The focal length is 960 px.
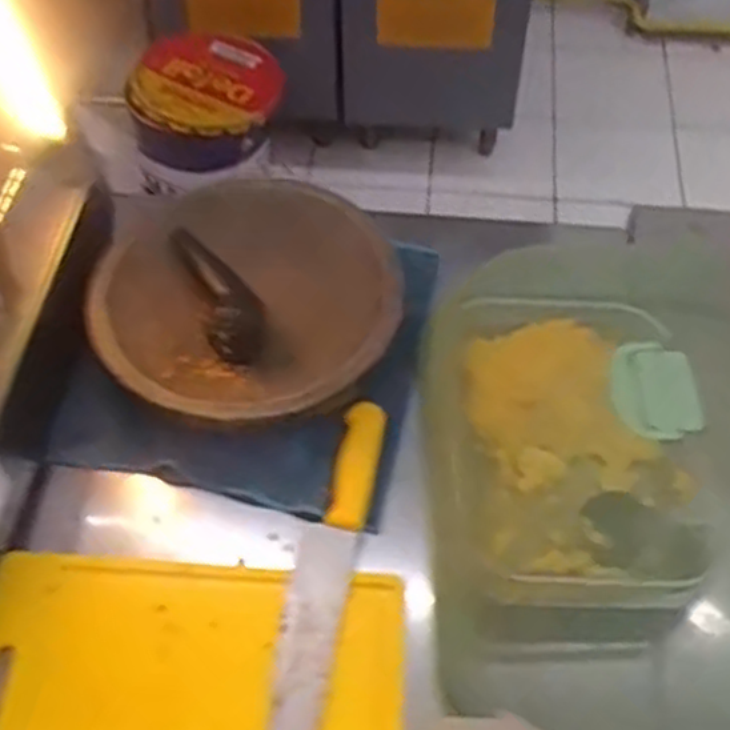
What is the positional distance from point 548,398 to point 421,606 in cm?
24.6

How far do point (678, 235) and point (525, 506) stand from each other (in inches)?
18.68

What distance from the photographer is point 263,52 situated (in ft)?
6.517

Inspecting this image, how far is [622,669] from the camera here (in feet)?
2.479

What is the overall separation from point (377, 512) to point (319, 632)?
0.126 meters

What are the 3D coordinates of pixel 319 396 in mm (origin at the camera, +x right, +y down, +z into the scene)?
(-41, 28, 863)

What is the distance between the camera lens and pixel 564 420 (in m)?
0.921

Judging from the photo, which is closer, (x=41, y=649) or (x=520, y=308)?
(x=41, y=649)

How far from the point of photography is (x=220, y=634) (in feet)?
2.498

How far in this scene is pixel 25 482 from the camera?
863 millimetres

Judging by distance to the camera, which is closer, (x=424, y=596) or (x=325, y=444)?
(x=424, y=596)

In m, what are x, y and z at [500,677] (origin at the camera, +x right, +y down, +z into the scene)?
(0.105, 0.243, 0.746)

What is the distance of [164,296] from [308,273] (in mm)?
138

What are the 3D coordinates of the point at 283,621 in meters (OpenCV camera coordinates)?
(-0.066, 0.206, 0.766)

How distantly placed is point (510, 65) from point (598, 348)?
135.7 cm

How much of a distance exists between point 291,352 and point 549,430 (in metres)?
0.261

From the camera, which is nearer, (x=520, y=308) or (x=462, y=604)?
(x=462, y=604)

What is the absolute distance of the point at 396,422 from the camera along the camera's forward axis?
880 mm

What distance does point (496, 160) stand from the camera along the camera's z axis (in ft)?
7.748

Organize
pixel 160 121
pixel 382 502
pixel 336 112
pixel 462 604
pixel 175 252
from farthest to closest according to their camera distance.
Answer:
1. pixel 336 112
2. pixel 160 121
3. pixel 175 252
4. pixel 382 502
5. pixel 462 604

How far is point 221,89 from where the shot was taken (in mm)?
1934

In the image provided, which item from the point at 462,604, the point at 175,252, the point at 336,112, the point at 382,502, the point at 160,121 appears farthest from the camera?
the point at 336,112

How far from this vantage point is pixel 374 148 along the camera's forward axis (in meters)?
2.283
